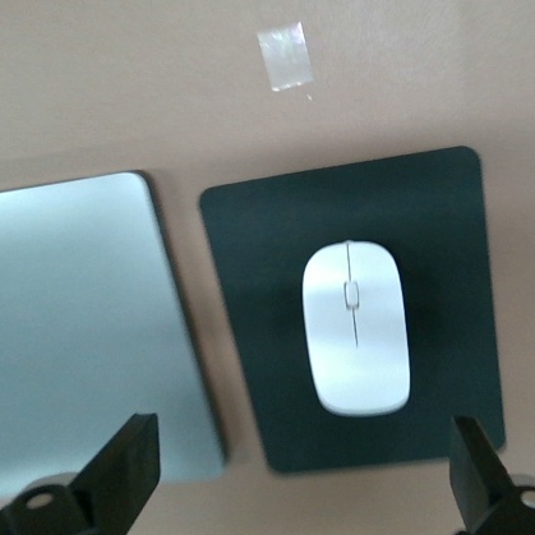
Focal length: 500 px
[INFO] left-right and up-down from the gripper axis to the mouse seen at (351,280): right: 18 millimetres and up: 29 millimetres
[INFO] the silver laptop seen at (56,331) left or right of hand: left
